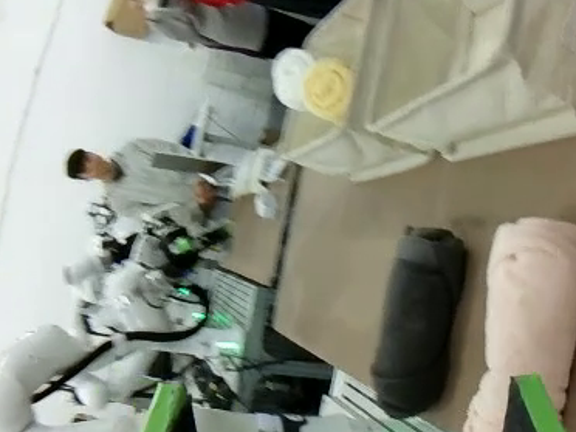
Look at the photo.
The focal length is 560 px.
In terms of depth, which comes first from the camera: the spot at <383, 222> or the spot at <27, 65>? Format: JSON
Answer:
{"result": "spot at <383, 222>"}
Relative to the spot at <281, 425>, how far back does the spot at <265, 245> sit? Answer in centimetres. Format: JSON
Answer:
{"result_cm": 110.4}
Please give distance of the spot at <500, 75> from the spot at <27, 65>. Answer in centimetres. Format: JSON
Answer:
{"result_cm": 461.4}
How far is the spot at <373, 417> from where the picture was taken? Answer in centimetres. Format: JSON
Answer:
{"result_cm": 99.6}
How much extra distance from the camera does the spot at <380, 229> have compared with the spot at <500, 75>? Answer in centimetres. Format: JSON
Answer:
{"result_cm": 40.8}
